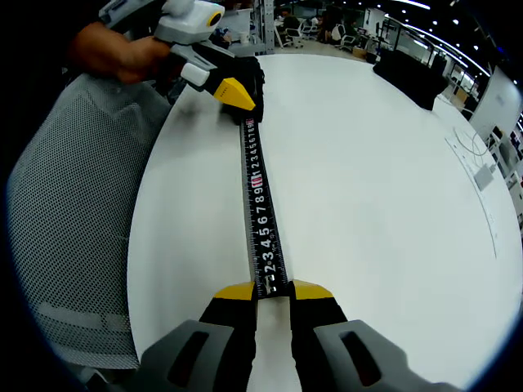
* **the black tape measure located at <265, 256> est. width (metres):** 0.023
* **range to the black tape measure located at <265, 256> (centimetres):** 12.5
